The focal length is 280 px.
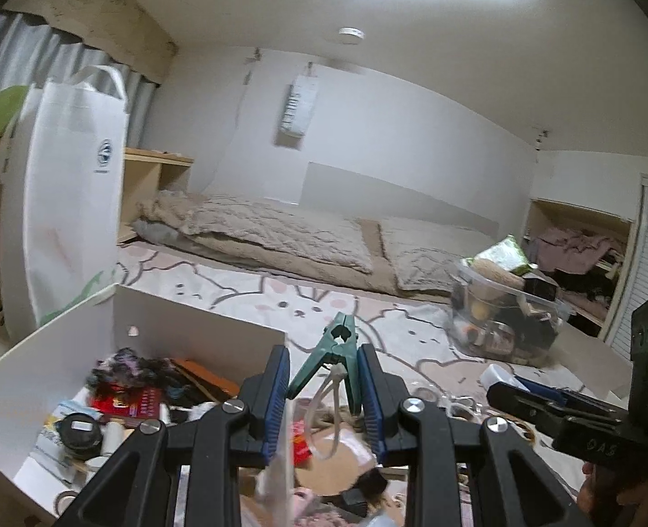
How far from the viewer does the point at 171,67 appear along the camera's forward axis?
102.4cm

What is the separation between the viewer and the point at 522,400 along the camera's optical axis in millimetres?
127

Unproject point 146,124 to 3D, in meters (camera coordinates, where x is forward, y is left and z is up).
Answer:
(1.100, 0.906, 0.734)

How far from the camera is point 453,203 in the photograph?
138.7cm

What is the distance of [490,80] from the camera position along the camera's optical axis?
2.876ft

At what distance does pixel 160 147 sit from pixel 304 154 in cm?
73.9

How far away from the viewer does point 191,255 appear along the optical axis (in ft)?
2.591

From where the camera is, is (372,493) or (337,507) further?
(372,493)

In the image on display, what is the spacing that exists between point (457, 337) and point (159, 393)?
2.289ft

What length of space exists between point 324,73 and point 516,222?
1.413 meters

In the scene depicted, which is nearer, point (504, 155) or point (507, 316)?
point (507, 316)

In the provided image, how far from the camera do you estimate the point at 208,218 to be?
0.849 meters

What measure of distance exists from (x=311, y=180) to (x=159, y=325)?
1077 mm

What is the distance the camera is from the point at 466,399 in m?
0.393

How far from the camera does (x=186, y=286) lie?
0.610 m

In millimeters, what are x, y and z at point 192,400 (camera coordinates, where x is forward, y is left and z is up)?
(282, 159, -163)

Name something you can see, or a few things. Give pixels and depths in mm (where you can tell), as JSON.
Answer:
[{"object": "green clamp", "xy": [337, 357], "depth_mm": 116}, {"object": "white box", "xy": [196, 325], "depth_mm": 338}, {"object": "clear full bin", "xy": [506, 320]}]

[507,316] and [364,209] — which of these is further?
[364,209]
